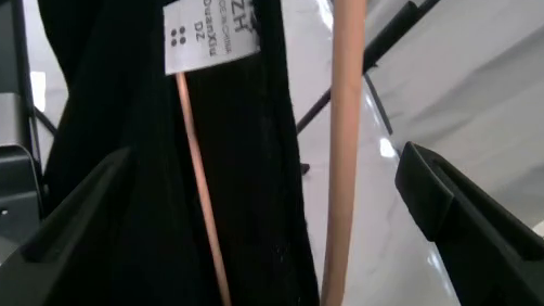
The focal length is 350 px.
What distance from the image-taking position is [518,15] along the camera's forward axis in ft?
4.10

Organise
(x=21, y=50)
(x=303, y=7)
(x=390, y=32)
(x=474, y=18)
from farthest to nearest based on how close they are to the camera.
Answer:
1. (x=303, y=7)
2. (x=474, y=18)
3. (x=390, y=32)
4. (x=21, y=50)

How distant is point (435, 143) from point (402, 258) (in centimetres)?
50.8

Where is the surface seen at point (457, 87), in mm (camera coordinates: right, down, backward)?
(713, -252, -1414)

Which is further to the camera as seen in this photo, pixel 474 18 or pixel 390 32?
pixel 474 18

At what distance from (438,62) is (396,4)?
32.8 centimetres

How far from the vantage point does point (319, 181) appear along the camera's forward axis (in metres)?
1.39

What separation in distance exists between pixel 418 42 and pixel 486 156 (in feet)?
1.90

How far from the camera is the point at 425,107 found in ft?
5.03

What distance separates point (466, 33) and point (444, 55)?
108 millimetres

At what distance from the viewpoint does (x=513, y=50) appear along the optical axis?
4.135ft

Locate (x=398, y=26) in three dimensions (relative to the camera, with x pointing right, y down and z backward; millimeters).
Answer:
(258, -259, -750)

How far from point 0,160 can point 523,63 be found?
1483mm

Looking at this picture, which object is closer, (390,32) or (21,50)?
(21,50)

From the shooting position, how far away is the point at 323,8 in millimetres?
1982

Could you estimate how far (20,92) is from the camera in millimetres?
282

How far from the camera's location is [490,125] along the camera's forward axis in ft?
4.47

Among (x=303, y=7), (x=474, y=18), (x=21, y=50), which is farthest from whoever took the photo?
(x=303, y=7)

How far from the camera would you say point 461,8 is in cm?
145.2

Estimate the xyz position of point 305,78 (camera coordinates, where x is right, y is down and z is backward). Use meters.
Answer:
(0.150, -0.341, -1.644)

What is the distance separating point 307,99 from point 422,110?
0.48 m

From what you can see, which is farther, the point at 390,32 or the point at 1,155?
the point at 390,32

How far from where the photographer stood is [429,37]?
1.57 metres
